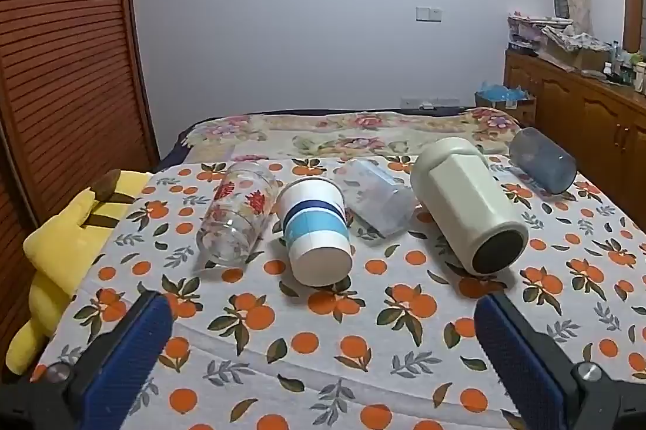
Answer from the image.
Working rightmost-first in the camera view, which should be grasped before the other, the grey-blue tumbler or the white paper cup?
the grey-blue tumbler
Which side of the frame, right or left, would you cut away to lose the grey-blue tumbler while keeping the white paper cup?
right
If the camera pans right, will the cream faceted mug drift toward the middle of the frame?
yes
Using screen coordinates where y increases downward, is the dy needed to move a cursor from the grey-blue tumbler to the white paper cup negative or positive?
positive
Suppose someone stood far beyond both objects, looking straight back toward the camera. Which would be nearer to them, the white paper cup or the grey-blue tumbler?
the grey-blue tumbler
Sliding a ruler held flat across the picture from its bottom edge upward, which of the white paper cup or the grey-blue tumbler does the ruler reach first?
the white paper cup
